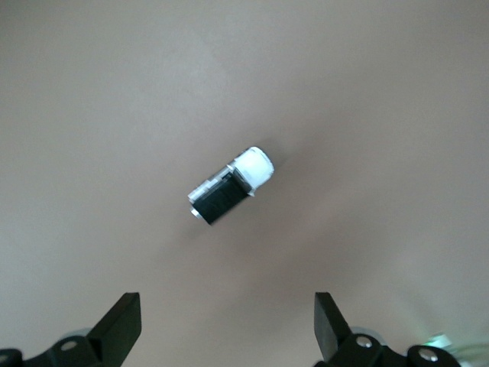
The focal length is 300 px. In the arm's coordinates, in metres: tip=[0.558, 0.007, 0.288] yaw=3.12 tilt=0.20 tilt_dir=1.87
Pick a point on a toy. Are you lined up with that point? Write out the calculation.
Toy: pixel (230, 186)
Going straight down, the gripper lands at: (227, 184)
Error right in the picture ≈ 0.003 m
Error up in the picture ≈ -0.002 m
Picture right, in the arm's axes = (cos(yaw), sin(yaw)) = (cos(3.12), sin(3.12)) = (-1.000, 0.022)
Picture up, in the arm's axes = (-sin(yaw), cos(yaw)) = (-0.022, -1.000)
Move = error right · picture right + error up · picture up = 0.003 · (-1.000, 0.022) + (-0.002) · (-0.022, -1.000) = (-0.003, 0.002) m
New position = tip + move = (0.558, 0.007) + (-0.003, 0.002) = (0.555, 0.009) m
Length of the move = √((-0.003)² + 0.002²) = 0.004 m
Lined up (within 0.02 m)? 0.004 < 0.02, so yes
